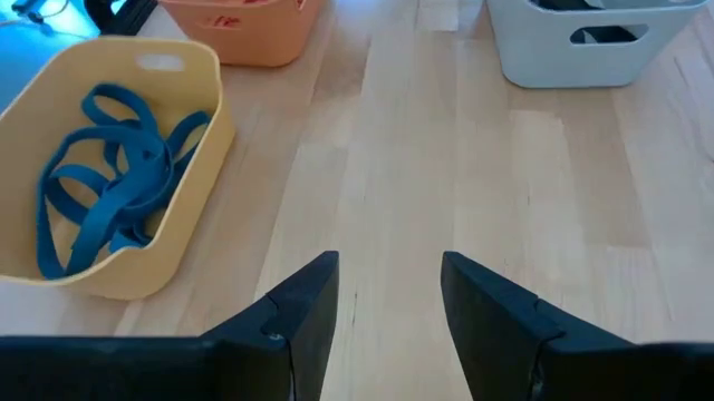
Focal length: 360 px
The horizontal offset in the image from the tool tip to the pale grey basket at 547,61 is 0.15 metres to the right.
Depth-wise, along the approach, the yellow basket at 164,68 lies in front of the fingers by 0.24 metres.
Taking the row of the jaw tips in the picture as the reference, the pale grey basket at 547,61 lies above it.
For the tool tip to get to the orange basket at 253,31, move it 0.11 metres to the left, 0.09 metres up and 0.28 metres forward.
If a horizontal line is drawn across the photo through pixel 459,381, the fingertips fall above it.
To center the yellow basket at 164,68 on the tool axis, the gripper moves 0.18 metres to the left and 0.06 metres up.
